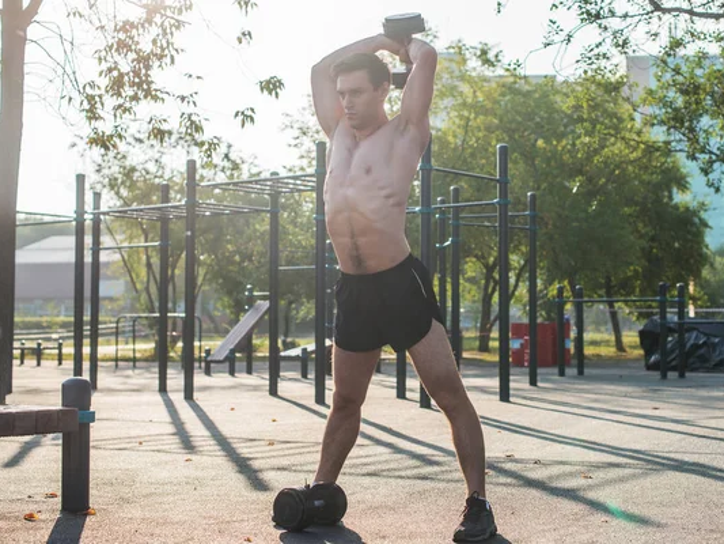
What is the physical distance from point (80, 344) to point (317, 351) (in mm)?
4005

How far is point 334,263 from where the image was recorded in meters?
18.1

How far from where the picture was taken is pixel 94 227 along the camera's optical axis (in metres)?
14.8

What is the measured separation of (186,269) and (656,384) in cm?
730

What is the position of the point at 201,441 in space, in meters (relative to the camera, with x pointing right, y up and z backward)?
(-1.21, -1.27, -8.03)

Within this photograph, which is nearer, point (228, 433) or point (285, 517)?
point (285, 517)

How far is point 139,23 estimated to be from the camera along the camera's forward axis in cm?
1165

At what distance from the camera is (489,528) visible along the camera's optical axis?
13.8 feet

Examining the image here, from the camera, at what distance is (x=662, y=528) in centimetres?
451

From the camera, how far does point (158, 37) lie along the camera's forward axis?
38.2 ft

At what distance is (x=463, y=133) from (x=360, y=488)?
25.5 m

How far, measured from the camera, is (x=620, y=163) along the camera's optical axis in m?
22.8

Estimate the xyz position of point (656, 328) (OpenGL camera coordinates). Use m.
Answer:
(5.94, -1.14, -21.63)

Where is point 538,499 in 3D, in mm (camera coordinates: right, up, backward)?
(866, -1116, -5256)

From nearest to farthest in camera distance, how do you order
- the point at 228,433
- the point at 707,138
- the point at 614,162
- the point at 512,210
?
the point at 228,433, the point at 707,138, the point at 614,162, the point at 512,210

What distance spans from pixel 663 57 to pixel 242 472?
43.2 feet

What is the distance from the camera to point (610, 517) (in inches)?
187

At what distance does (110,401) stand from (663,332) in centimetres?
954

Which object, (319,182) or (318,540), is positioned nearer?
(318,540)

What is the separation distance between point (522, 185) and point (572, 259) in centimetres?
246

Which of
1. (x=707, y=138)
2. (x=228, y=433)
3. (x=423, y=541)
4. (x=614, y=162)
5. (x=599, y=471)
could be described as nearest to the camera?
(x=423, y=541)

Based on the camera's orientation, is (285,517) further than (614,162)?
No

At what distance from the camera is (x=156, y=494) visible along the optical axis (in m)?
5.43
